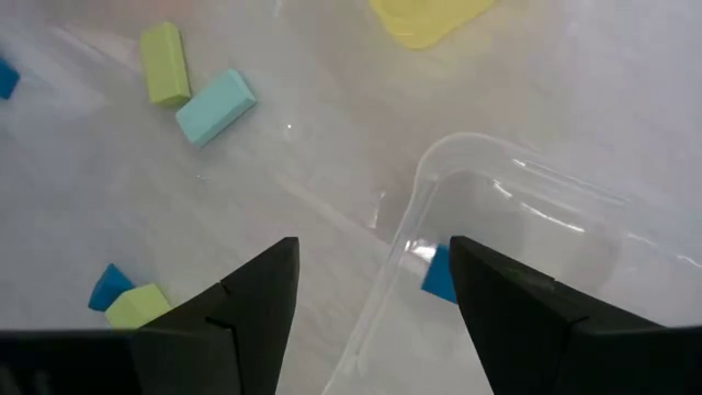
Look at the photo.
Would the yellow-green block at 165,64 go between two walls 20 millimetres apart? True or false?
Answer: false
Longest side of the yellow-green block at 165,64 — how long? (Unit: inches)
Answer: 2.5 inches
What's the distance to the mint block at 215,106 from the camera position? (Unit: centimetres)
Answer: 27.2 centimetres
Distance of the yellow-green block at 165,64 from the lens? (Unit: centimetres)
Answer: 28.1 centimetres
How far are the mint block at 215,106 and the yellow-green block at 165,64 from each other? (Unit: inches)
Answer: 2.3 inches
